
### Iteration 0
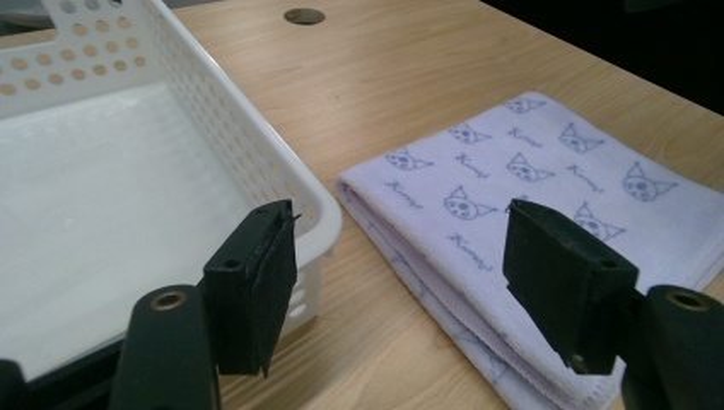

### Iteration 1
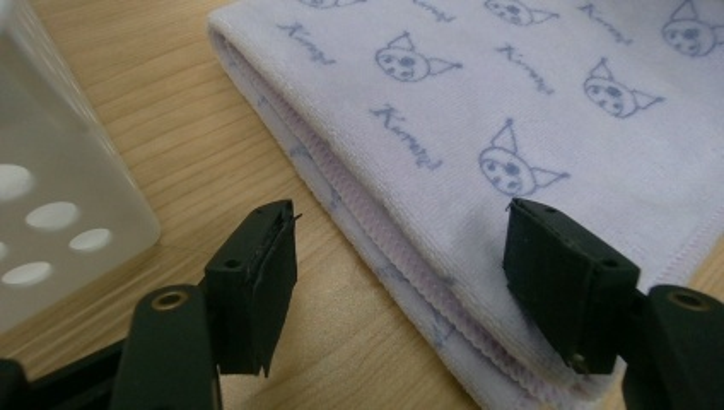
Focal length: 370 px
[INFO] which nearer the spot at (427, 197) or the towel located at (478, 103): The spot at (427, 197).
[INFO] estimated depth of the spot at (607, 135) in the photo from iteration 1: 130 mm.
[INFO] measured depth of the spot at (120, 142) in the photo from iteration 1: 138 mm.
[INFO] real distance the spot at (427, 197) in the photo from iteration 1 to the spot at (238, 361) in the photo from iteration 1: 63 mm.
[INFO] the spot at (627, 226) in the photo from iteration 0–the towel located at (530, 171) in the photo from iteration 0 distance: 64 mm.
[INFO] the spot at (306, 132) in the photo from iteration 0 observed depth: 298 mm.
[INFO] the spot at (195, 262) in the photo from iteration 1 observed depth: 120 mm.
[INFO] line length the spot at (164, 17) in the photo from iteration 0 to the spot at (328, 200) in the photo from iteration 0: 193 mm.
